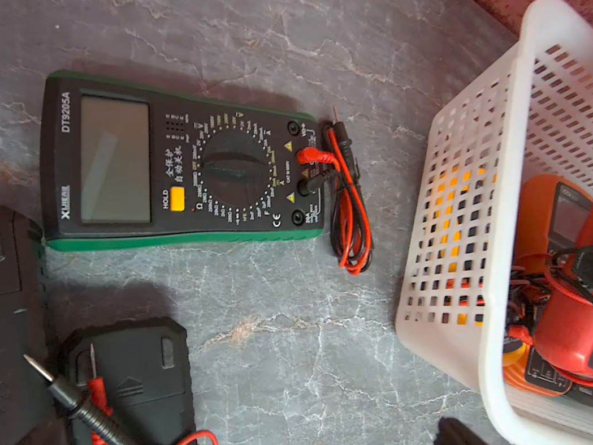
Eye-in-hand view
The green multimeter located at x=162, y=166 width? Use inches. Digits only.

3.1

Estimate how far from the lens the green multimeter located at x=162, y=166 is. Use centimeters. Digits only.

21.0

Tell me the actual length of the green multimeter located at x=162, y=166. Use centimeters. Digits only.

14.9

